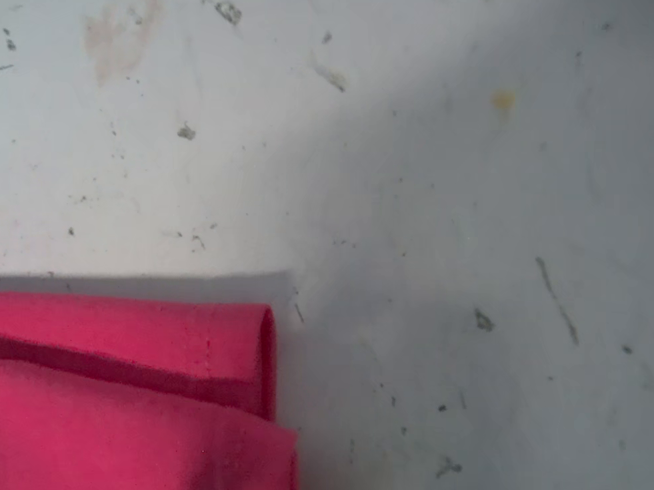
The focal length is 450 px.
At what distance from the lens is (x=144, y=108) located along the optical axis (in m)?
0.133

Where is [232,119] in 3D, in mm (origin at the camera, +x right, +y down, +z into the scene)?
(-26, -31, 126)

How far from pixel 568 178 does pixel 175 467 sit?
4.24 inches

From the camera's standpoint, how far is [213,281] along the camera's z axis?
12.0 cm

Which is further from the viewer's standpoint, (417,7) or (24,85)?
(24,85)

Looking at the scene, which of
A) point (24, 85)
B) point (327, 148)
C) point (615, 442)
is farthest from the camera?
point (24, 85)

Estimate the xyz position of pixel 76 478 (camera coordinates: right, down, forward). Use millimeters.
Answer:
(-67, 58, 106)

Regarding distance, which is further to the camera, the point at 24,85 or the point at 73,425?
the point at 24,85

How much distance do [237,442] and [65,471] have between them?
0.168 ft

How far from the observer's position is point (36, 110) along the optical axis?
0.143m

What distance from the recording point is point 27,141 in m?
0.142

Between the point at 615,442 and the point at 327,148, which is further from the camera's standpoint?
the point at 327,148

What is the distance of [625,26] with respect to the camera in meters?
0.108

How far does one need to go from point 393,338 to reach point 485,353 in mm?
20

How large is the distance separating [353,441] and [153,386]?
53mm

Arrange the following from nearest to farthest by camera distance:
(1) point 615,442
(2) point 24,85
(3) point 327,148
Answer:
(1) point 615,442 → (3) point 327,148 → (2) point 24,85

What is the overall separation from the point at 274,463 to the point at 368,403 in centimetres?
2.6

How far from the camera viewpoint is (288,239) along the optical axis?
0.117 metres

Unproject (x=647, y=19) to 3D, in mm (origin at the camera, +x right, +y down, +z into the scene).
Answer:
(64, -42, 107)

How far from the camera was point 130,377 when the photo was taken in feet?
0.365

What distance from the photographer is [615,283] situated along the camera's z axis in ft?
0.329

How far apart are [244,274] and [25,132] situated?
0.299 feet

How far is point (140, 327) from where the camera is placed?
0.368ft
